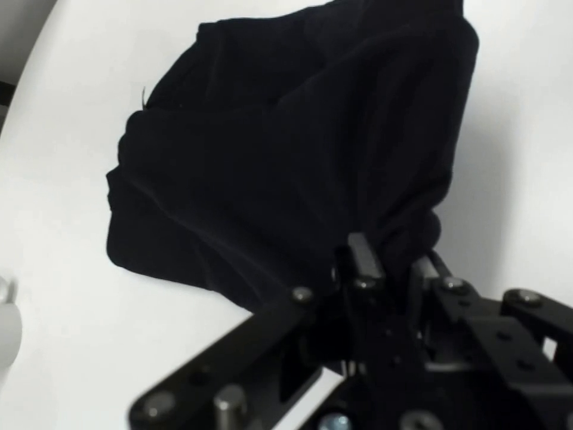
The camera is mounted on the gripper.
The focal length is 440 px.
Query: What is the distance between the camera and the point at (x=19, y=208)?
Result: I'd say 593 millimeters.
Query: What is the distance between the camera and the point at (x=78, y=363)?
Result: I'd say 475 millimeters.
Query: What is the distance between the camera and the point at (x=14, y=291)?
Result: I'd say 574 millimeters.
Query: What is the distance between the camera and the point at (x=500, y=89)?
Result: I'd say 258 millimeters.
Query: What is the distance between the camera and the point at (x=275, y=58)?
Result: I'd say 297 millimeters.
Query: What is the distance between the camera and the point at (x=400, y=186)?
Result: I'd say 155 millimeters.
